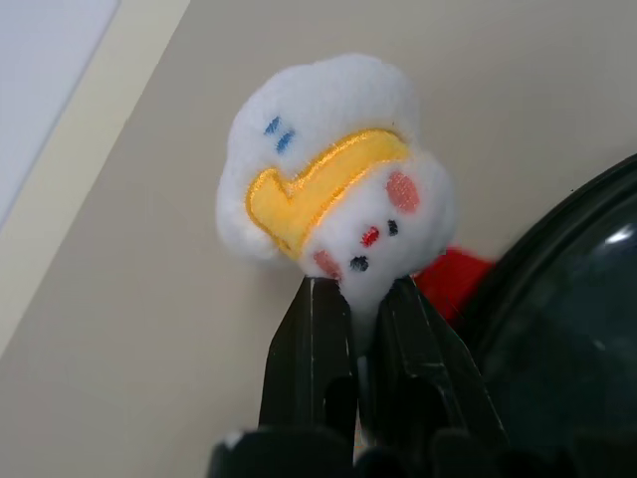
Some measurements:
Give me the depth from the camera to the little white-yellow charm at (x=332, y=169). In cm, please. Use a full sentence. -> The distance between the lens and the little white-yellow charm at (x=332, y=169) is 7.8 centimeters.
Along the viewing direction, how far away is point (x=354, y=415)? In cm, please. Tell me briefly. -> The camera is separated from point (x=354, y=415) by 6.5 centimeters.
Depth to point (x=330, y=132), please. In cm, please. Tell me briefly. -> Point (x=330, y=132) is at a depth of 8.0 centimeters.
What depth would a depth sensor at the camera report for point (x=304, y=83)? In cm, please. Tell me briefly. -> The z-distance from the camera to point (x=304, y=83) is 8.4 centimeters.
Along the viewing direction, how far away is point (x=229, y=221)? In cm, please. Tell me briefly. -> Judging by eye, point (x=229, y=221) is 9.4 centimeters from the camera.
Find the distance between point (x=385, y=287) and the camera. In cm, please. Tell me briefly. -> The camera sees point (x=385, y=287) at a depth of 7.5 centimeters.
